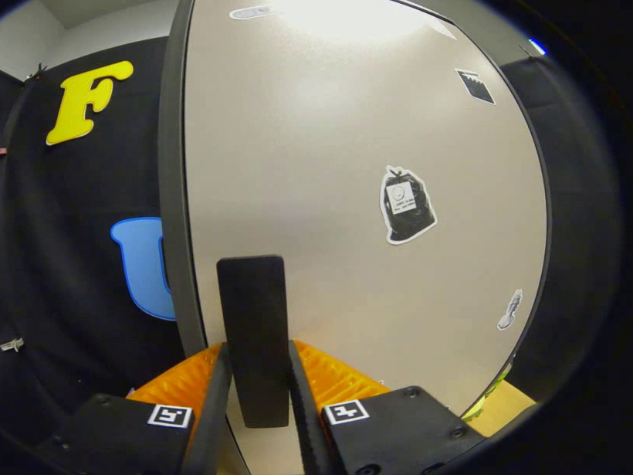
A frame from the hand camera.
camera depth of the spot at pixel <48, 154> ... 15 in
the spot at pixel <45, 290> depth estimate ... 14 in
point-to-point distance the spot at pixel <64, 232>–the spot at pixel <45, 290> ... 8 in
camera range to the spot at pixel <112, 374> ... 17 in
camera range to the spot at pixel <64, 232> ... 16 in
the spot at pixel <123, 324> depth estimate ... 19 in
